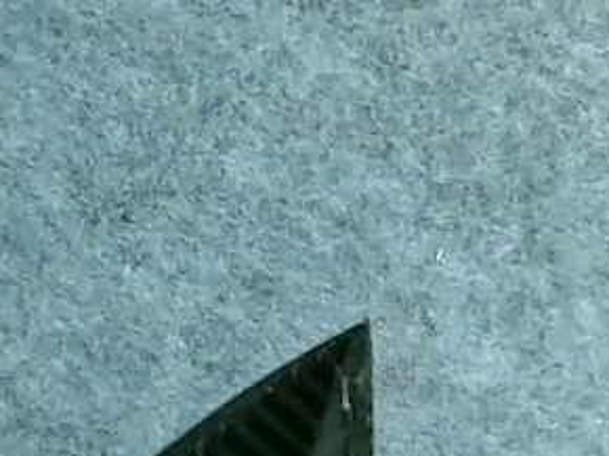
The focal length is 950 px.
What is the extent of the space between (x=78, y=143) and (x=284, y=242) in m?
0.048

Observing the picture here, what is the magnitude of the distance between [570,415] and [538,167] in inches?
2.26

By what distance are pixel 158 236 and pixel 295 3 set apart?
2.30 inches

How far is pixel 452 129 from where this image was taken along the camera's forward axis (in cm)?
19.7

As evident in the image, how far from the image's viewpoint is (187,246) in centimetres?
21.1

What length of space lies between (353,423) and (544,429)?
0.097m

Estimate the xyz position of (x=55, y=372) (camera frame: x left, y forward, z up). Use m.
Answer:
(0.055, 0.222, -0.032)

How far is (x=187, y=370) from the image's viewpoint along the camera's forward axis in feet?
0.716

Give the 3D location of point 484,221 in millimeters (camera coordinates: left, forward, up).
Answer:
(-39, 201, 1)

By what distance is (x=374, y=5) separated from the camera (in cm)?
19.4

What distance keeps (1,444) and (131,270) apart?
5.3 centimetres

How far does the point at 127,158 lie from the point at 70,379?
53 millimetres

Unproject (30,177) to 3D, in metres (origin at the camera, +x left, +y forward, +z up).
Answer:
(0.058, 0.212, 0.011)

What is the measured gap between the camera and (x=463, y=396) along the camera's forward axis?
0.692ft

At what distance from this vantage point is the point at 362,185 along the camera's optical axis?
0.203 meters

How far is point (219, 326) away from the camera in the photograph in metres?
0.215

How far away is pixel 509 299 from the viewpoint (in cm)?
20.5

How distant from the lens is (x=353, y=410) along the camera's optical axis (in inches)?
5.03
